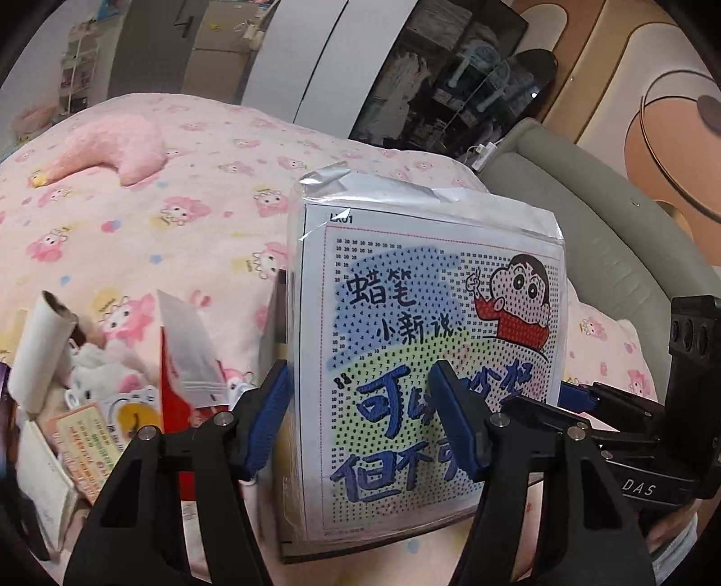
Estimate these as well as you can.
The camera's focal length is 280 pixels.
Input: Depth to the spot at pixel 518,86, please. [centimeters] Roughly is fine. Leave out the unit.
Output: 131
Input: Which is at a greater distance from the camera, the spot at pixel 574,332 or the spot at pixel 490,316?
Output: spot at pixel 574,332
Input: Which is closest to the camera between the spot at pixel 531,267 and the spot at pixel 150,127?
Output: spot at pixel 531,267
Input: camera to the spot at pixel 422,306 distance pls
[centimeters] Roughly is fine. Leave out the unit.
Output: 11
